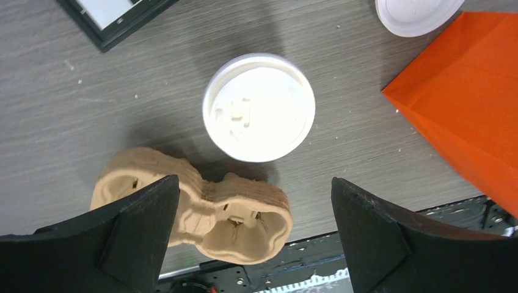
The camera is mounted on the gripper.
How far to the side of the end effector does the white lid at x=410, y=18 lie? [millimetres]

157 mm to the right, approximately.

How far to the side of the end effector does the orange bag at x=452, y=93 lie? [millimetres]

171 mm to the right, approximately.

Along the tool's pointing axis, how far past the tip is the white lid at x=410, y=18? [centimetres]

18.9 cm or so.

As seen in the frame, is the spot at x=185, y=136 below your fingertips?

No.

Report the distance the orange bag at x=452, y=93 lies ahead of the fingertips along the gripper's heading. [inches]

4.0 in ahead.

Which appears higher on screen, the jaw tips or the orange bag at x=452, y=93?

The orange bag at x=452, y=93 is higher in the picture.

